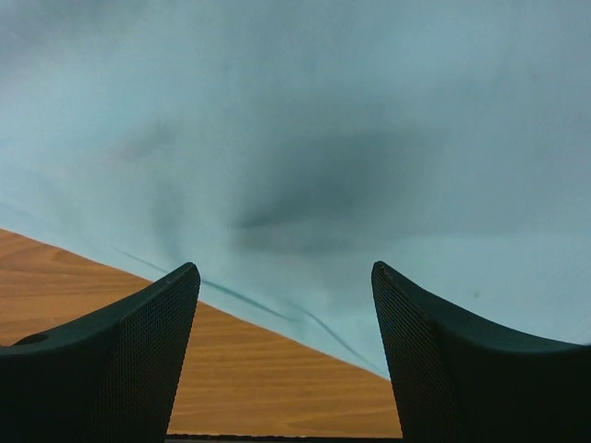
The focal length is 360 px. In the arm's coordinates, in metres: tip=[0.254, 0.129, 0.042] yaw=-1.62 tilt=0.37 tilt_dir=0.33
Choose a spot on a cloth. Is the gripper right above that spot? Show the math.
Cloth: pixel (286, 145)
Spot straight below the gripper: (294, 232)
Gap right in the image ≈ -0.002 m
Gap up in the image ≈ 0.044 m
Image right, in the arm's axes = (cos(yaw), sin(yaw)) = (cos(-1.62), sin(-1.62)) = (-0.049, -0.999)
Image up, in the arm's axes = (-sin(yaw), cos(yaw)) = (0.999, -0.049)
Move = gap right × image right + gap up × image up = -0.002 × (-0.049, -0.999) + 0.044 × (0.999, -0.049) = (0.044, 0.000) m
New position = tip + move = (0.254, 0.129) + (0.044, 0.000) = (0.298, 0.129) m
Distance to move = √(0.044² + 0.000²) = 0.044 m
Lined up (within 0.02 m)? 0.044 ≥ 0.02, so no
